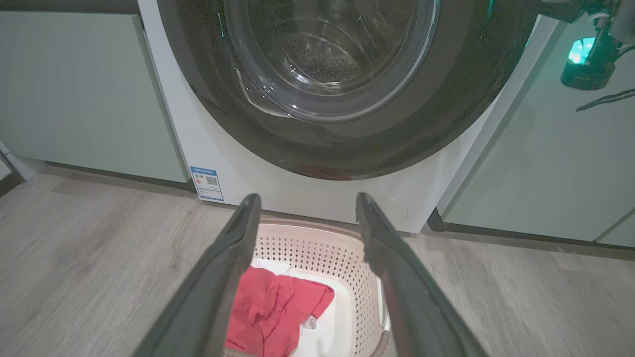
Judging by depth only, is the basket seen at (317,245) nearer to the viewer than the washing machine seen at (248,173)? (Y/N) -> Y
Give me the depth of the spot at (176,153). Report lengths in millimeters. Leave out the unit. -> 563
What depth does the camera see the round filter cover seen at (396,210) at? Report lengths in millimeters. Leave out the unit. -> 584
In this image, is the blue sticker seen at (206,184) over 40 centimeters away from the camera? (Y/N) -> Y
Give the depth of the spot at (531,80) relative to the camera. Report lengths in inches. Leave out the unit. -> 14.4
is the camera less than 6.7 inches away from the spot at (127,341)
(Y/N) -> N
